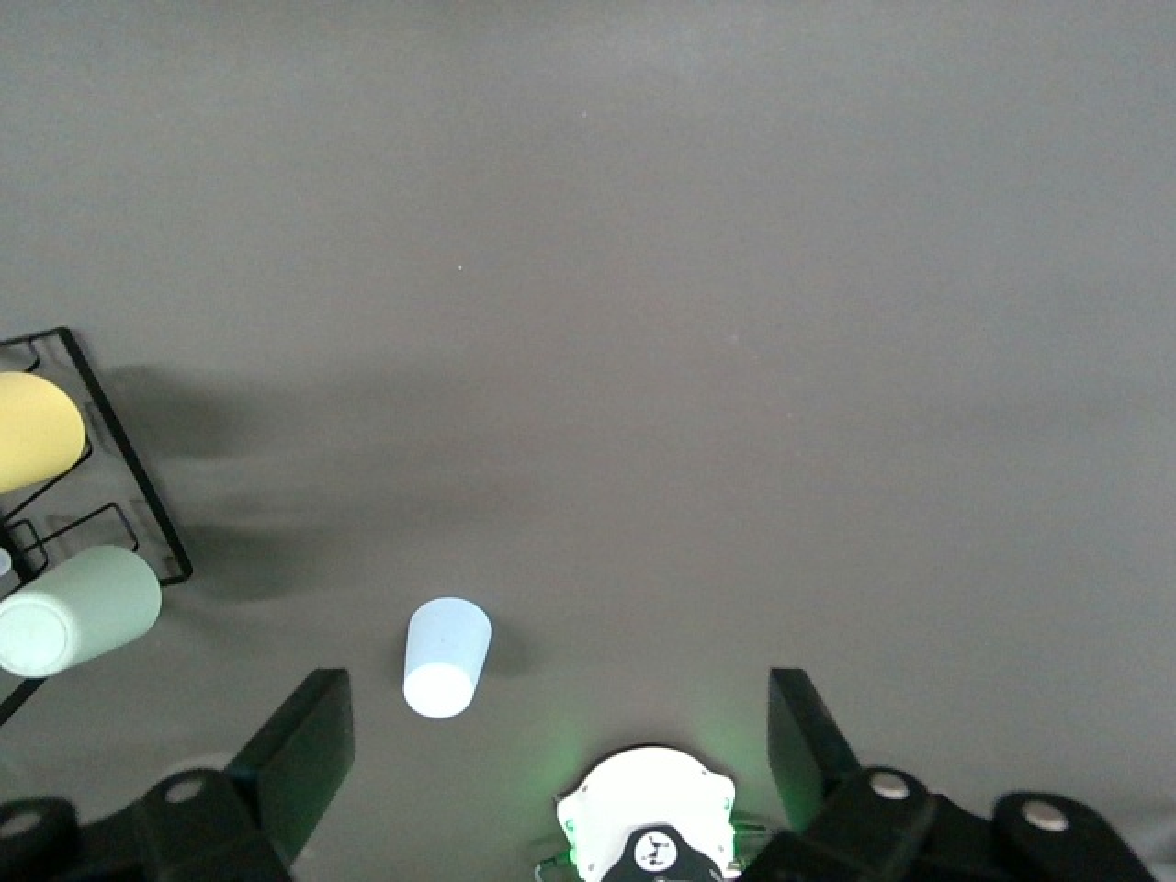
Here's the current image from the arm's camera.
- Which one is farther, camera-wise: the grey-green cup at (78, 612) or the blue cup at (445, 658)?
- The blue cup.
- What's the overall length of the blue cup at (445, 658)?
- 10.8 cm.
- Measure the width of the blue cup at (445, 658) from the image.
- 6.7 cm.
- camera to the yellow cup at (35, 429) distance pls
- 45.4 cm.
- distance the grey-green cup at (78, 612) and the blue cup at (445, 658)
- 25.4 cm.
